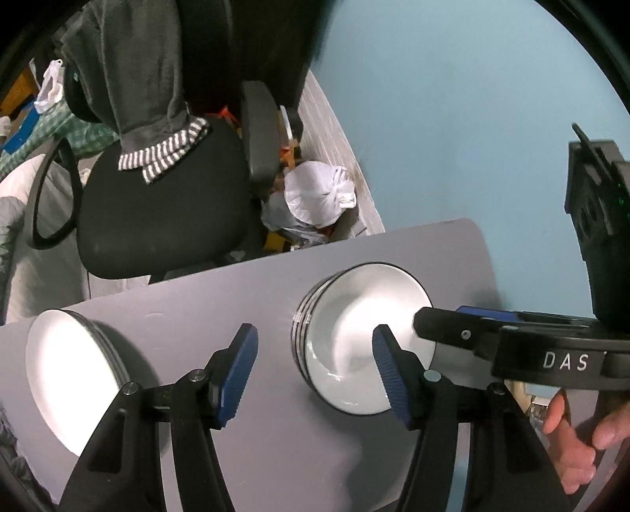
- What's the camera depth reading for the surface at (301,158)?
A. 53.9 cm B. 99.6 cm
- B. 99.6 cm
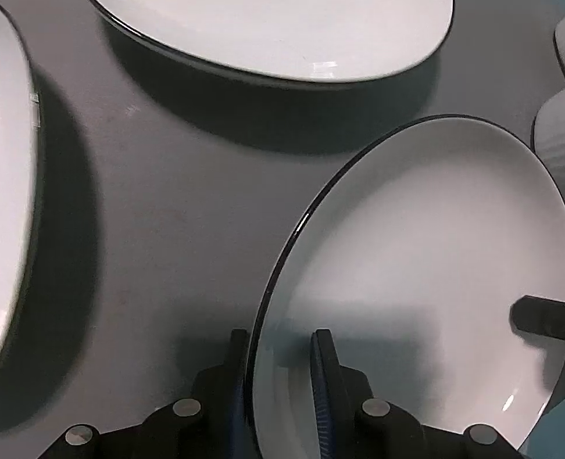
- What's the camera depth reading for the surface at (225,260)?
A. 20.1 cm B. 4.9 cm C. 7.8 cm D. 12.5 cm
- D. 12.5 cm
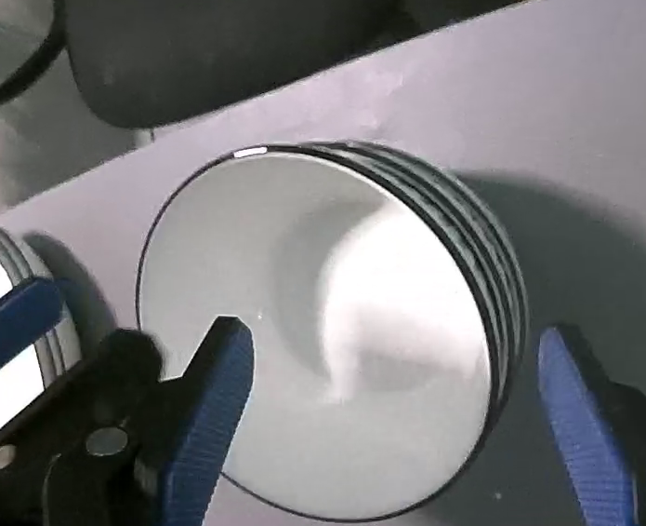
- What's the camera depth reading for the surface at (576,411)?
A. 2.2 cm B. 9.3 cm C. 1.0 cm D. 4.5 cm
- B. 9.3 cm
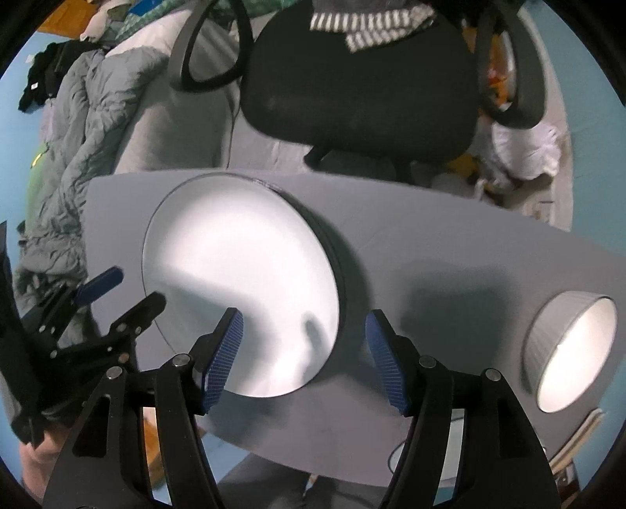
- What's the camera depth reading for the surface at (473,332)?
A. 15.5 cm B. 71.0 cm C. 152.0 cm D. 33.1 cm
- A. 15.5 cm
